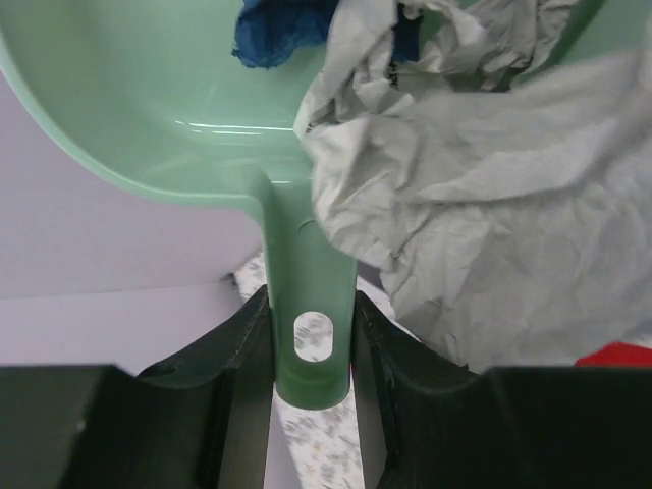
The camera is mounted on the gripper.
> Let me know the depth of the point at (182,171).
Approximately 0.109 meters.
> When you look at this photo, can you tell me which of the two, the point at (496,314) or the point at (98,317), is positioned farther away from the camera that took it?
The point at (98,317) is deeper.
> Compute the depth of the point at (52,319) in camera coordinates.
Roughly 0.497 meters from the viewpoint.
